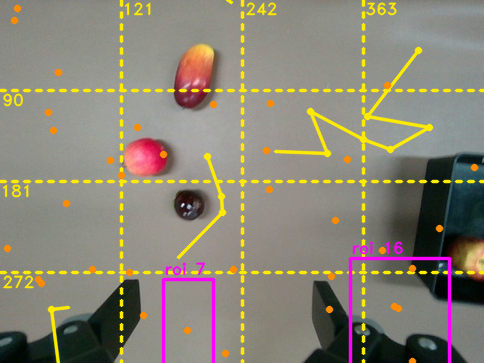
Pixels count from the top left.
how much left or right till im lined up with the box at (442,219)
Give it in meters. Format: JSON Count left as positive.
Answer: {"left_m": -0.328}
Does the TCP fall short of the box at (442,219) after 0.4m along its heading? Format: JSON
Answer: {"estimate": false}
